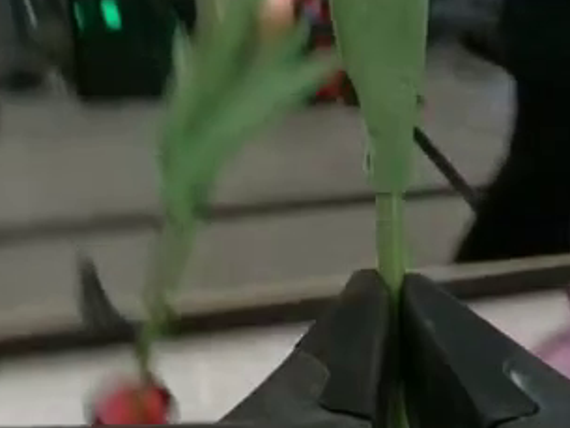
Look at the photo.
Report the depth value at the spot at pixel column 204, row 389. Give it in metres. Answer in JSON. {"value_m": 0.426}
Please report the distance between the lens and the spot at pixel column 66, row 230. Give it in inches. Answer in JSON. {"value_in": 75.4}
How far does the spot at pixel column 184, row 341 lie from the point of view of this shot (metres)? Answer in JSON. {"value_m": 0.462}
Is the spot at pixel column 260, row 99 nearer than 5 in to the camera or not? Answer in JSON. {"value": false}
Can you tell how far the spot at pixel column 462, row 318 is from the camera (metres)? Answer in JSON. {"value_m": 0.083}
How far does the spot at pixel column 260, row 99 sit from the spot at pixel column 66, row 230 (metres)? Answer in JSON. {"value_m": 1.791}
